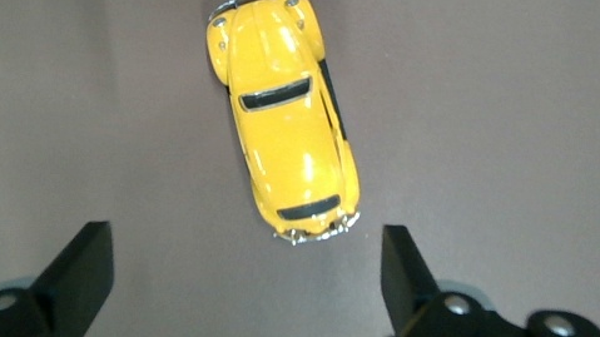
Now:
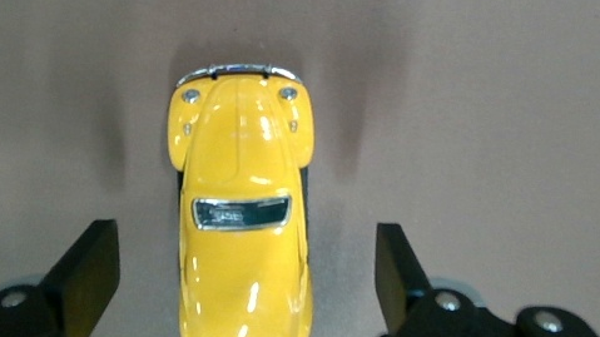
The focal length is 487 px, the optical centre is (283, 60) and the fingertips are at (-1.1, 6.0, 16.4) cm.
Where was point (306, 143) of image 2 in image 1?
[314, 35]
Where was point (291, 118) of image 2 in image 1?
[297, 18]
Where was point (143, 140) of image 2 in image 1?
[193, 72]
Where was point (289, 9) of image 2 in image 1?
out of view
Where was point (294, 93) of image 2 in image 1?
[296, 0]
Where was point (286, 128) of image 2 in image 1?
[295, 27]
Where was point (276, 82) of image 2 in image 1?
out of view
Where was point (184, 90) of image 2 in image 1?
[214, 20]
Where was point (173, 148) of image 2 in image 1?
[216, 66]
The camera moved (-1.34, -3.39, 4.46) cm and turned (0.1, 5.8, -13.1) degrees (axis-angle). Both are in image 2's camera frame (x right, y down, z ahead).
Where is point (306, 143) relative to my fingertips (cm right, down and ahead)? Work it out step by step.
In image 1: (314, 35)
Lens distortion: small
Without the rotation = (314, 35) rotated by (-0.1, -5.8, 13.1) degrees = (270, 38)
Disparity in y = 38 − 143 = -105 px
Pixels from centre = 38 − 60 = -22 px
Depth = (focal length × move down − pixels from centre × move ahead) / disparity = (487 × (-3.39) − (-22) × 4.46) / (-105) = (-1650.93 − (-98.12)) / (-105) = -1552.81 / (-105) = 14.8 cm
Right of the camera = (x − centre x) × depth / focal length = (306 − 283) × 14.8 / 487 = 0.7 cm
Down from the camera = (y − centre y) × depth / focal length = (143 − 60) × 14.8 / 487 = 2.5 cm
From the fingertips = (right, down, depth) − fingertips = (0.7, 2.5, 14.8) − (-1.1, 6.0, 16.4) = (1.8, -3.5, -1.6) cm
Between the fingers? no
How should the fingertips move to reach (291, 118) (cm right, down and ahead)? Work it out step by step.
In image 1: (297, 18)
Lens distortion: small
Without the rotation = (297, 18) rotated by (-0.1, -5.8, 13.1) degrees = (257, 17)
Disparity in y = 17 − 118 = -101 px
Pixels from centre = 17 − 60 = -43 px
Depth = (focal length × move down − pixels from centre × move ahead) / disparity = (487 × (-3.39) − (-43) × 4.46) / (-101) = (-1650.93 − (-191.78)) / (-101) = -1459.15 / (-101) = 14.4 cm
Right of the camera = (x − centre x) × depth / focal length = (291 − 283) × 14.4 / 487 = 0.2 cm
Down from the camera = (y − centre y) × depth / focal length = (118 − 60) × 14.4 / 487 = 1.7 cm
From the fingertips = (right, down, depth) − fingertips = (0.2, 1.7, 14.4) − (-1.1, 6.0, 16.4) = (1.3, -4.3, -2.0) cm
Between the fingers? no
